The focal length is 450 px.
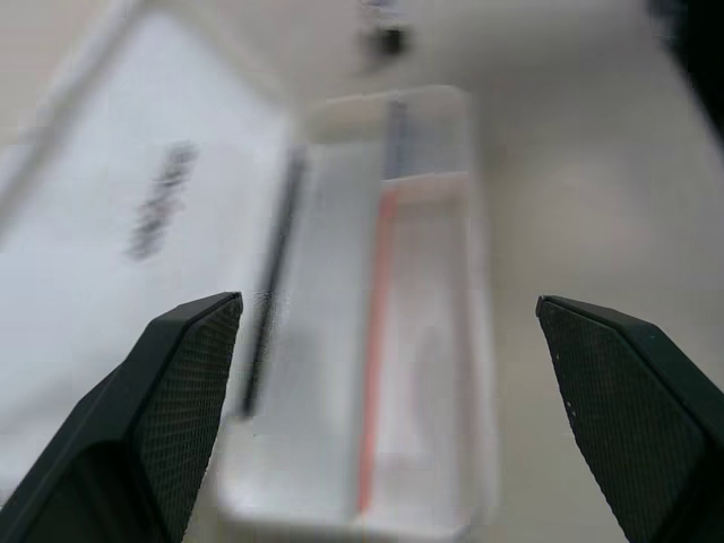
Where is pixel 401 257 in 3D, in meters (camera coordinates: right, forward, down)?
(0.017, 0.192, -0.007)

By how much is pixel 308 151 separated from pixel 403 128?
2.07 inches

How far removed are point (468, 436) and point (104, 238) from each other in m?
0.136

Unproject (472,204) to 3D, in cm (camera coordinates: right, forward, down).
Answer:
(4.9, 19.8, -3.1)

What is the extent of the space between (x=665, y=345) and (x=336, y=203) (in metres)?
0.168

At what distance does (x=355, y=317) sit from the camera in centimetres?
18.3

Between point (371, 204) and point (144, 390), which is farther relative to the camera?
point (371, 204)

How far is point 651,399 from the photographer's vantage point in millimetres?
65

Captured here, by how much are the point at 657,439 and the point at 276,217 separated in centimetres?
16.7

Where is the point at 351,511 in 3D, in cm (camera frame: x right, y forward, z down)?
(-0.3, 14.4, 7.7)

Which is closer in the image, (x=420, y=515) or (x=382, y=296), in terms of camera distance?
(x=420, y=515)

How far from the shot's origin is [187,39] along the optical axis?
18.6 cm

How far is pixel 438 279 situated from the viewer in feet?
0.591

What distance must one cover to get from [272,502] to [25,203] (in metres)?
0.122

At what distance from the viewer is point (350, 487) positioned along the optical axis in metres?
0.148

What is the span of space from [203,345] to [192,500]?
26 millimetres

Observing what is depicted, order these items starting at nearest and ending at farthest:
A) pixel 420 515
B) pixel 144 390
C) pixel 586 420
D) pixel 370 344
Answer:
pixel 144 390 → pixel 586 420 → pixel 420 515 → pixel 370 344

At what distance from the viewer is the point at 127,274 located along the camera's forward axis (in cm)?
14.8

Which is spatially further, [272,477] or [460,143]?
[460,143]

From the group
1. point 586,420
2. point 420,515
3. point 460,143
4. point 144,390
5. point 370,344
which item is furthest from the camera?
point 460,143

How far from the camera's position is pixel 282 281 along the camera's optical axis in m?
0.193

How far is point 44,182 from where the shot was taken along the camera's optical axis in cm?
13.4

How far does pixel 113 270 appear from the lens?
0.145 metres
